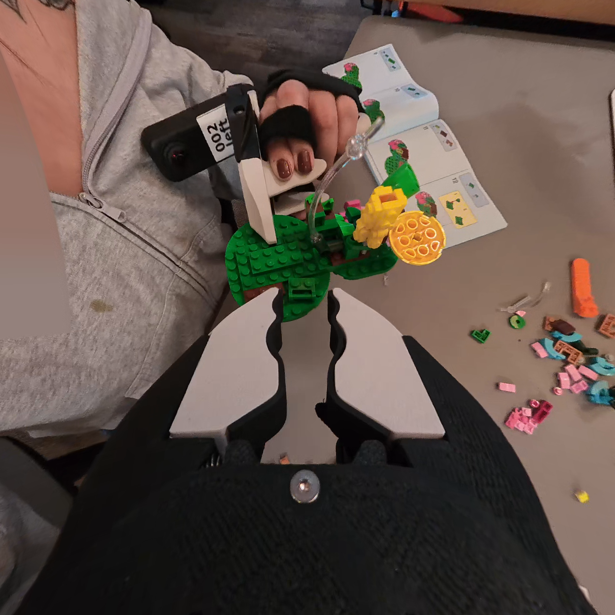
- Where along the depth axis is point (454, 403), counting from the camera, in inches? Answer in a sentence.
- From the viewpoint of this photo, point (454, 403) is 2.8 in away.
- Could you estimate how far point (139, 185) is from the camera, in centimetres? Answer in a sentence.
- Point (139, 185) is at a depth of 24.6 cm.
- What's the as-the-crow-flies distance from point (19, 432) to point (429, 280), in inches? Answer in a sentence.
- Point (19, 432) and point (429, 280) are 24.8 in apart.
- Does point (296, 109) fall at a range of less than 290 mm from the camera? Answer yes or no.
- Yes.
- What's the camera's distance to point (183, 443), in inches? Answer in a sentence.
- Point (183, 443) has a depth from the camera of 2.4 in.
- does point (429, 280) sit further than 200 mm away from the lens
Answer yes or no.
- Yes.
